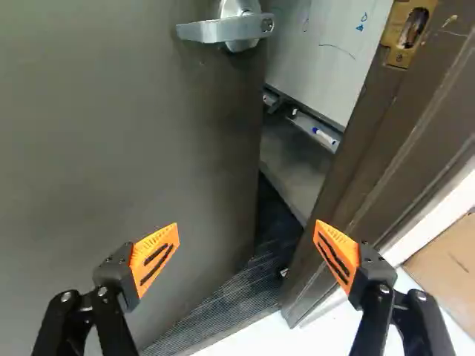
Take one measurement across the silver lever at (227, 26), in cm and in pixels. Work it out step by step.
Real size ≈ 14.1 cm
Edge pixels: (176, 26), (274, 26)
Apparent size = 274 − 176 = 98 px
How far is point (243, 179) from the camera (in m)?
0.554
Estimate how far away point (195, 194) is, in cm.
45.0
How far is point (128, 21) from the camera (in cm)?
21.2
